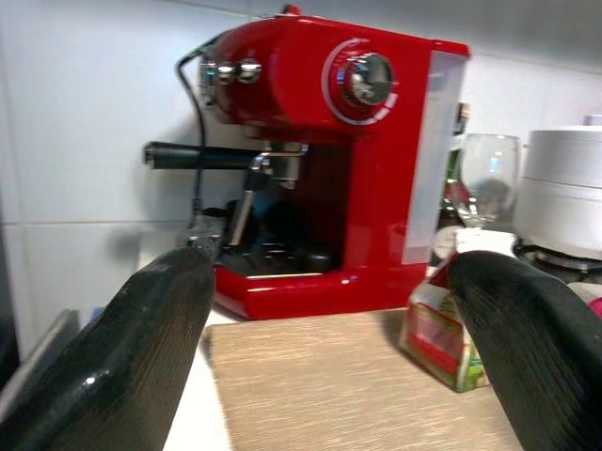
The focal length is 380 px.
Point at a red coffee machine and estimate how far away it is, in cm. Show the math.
Pixel: (356, 102)
Endpoints: (284, 317), (342, 23)
Span in the image = √((342 - 284)² + (317 - 23)²) = 300 px
Real span ≈ 26.8 cm
Depth = focal length · real span / span in the image = 380 · 26.8 / 300 = 33.9 cm
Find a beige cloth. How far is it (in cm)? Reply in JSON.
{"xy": [318, 382], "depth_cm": 27.6}
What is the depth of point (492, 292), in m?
0.08
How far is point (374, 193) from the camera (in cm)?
37.3
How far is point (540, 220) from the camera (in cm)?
54.1
